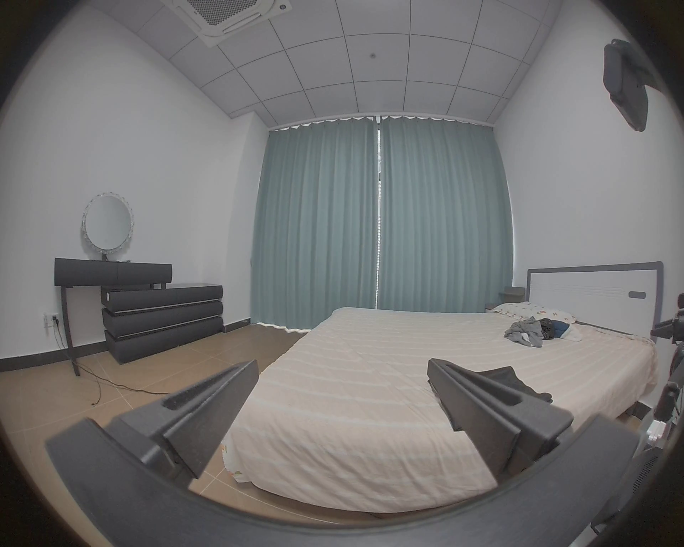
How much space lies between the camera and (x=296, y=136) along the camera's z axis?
2.272 meters

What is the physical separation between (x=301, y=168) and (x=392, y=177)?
3.848ft

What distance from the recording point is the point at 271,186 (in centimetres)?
231.1

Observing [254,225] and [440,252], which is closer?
[440,252]

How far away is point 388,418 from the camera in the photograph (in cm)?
34.3

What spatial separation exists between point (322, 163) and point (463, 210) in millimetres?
1814

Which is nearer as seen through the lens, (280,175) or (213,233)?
(213,233)

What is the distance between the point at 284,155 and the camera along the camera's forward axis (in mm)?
2291

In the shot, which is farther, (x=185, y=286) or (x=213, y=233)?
(x=213, y=233)

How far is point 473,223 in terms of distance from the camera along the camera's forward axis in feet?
5.963

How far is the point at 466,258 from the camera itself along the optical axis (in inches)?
72.38

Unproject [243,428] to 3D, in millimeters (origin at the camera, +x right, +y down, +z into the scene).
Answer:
(-225, 360, 320)

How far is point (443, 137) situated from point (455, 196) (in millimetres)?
875

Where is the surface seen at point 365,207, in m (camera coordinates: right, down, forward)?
(0.282, -0.759, 2.062)

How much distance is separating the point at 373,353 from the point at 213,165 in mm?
2753

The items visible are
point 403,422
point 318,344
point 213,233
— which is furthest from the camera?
point 213,233

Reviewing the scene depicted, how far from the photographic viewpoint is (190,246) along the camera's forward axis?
1.765 m

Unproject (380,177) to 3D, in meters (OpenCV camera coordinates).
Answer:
(0.466, -1.133, 2.022)

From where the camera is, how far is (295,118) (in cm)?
215.7

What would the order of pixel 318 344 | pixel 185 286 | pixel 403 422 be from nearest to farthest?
pixel 403 422, pixel 318 344, pixel 185 286

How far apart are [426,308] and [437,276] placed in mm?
373

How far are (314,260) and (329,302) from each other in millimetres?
523

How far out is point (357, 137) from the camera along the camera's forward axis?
208.7 cm
